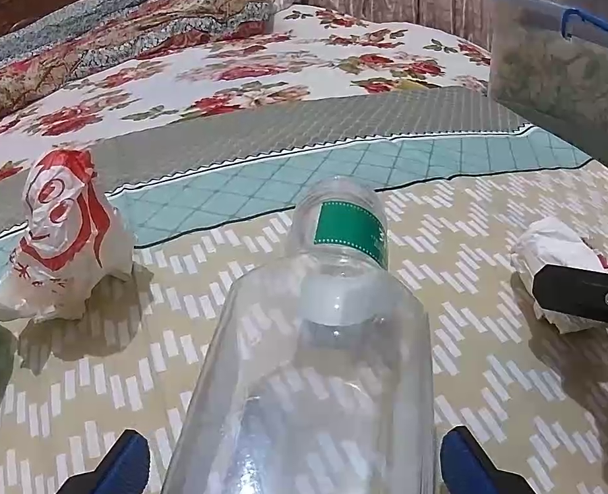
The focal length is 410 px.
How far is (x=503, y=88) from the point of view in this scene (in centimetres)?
61.3

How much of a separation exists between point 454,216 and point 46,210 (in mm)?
230

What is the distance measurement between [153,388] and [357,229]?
10.1 cm

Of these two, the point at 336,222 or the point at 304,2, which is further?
the point at 304,2

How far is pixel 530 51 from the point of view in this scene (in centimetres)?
53.5

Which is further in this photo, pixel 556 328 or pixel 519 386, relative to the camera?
pixel 556 328

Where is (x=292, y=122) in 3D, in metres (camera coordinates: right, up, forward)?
(-0.011, 0.128, 0.399)

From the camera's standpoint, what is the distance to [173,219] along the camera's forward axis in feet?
0.809

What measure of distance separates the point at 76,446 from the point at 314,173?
0.238m

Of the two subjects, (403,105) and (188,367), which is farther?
(403,105)

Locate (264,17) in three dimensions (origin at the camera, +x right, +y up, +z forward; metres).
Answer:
(-0.139, 0.859, 1.320)

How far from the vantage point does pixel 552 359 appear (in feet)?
0.526

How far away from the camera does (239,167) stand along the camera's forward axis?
0.310 meters

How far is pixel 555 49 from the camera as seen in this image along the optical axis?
49.9 cm

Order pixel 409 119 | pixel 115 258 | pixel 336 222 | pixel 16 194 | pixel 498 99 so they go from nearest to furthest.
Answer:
pixel 336 222 → pixel 115 258 → pixel 16 194 → pixel 409 119 → pixel 498 99

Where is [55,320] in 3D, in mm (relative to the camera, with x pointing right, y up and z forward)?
(-126, -32, 175)

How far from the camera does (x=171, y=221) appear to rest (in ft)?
0.804

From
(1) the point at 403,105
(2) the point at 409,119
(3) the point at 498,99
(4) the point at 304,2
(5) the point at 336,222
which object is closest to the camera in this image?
(5) the point at 336,222

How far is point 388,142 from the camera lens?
35.4cm

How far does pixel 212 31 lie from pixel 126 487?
1.483m

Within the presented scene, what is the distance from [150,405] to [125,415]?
0.42 inches

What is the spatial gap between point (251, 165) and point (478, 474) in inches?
10.83

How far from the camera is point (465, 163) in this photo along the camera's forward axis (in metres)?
0.329
